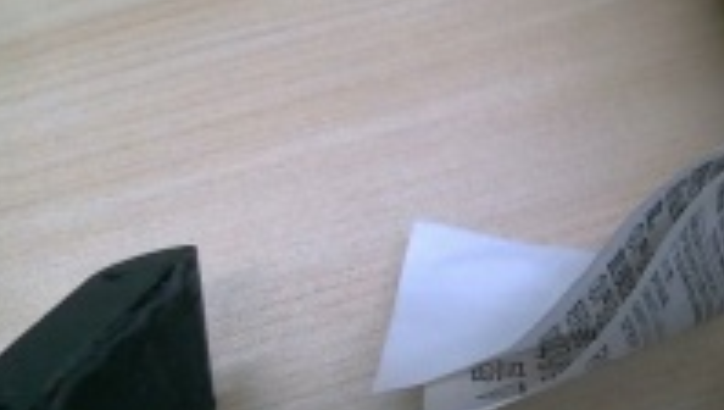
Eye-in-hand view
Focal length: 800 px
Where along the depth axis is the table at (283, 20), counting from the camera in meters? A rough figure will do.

Around 0.14 m.

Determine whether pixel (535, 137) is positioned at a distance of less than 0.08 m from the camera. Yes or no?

no

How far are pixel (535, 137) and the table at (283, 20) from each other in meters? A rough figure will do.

Roughly 0.05 m in a straight line.

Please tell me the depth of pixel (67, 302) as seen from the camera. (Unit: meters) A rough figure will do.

It's about 0.08 m away.

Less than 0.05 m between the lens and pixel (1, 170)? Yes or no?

no

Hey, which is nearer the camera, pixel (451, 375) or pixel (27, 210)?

Pretty sure it's pixel (451, 375).

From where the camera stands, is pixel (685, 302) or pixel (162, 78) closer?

Pixel (685, 302), it seems.

